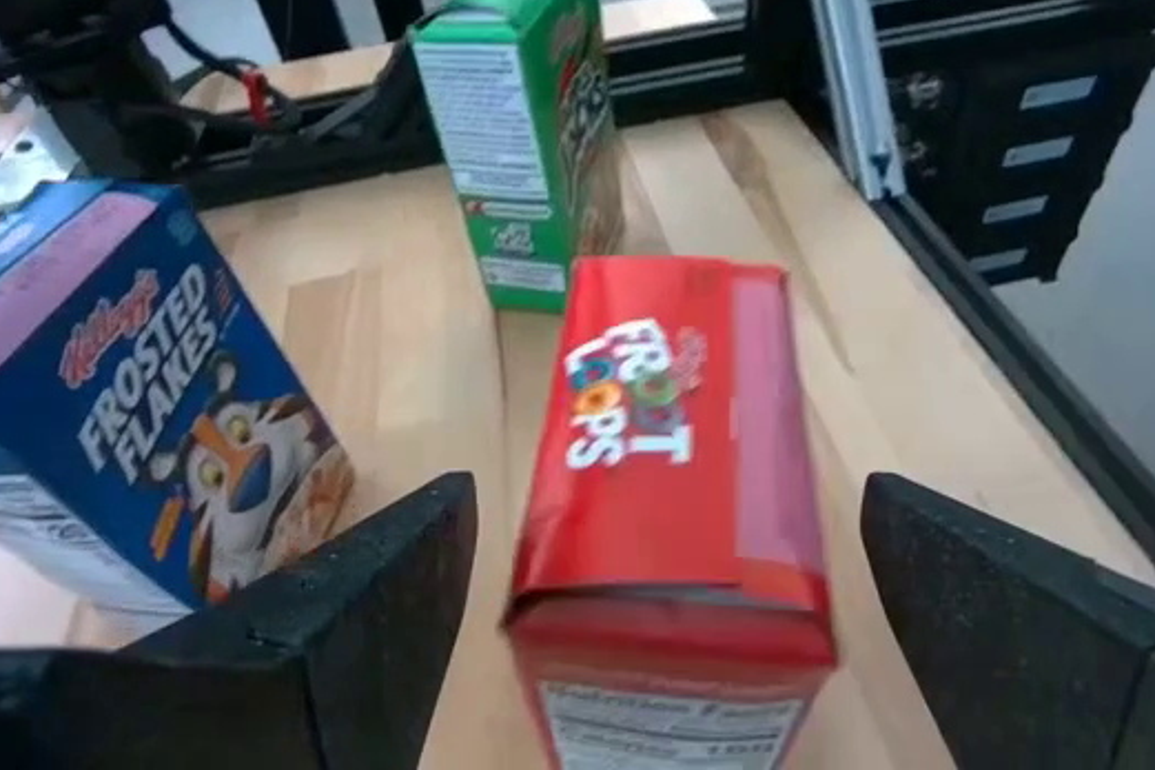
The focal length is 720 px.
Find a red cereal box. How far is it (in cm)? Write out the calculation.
Pixel: (668, 622)
Edges: (528, 513), (816, 513)
Size in pixels = 816 − 528 = 288 px
Real size ≈ 3.8 cm
Depth = focal length × real size ÷ size in pixels = 720 × 3.8 ÷ 288 = 9.5 cm
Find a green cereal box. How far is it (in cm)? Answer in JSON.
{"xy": [508, 45], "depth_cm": 22.0}
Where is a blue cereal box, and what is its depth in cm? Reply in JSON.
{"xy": [109, 427], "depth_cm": 15.8}
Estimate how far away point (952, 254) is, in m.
0.312
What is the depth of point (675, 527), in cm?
9.1
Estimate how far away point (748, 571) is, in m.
0.088
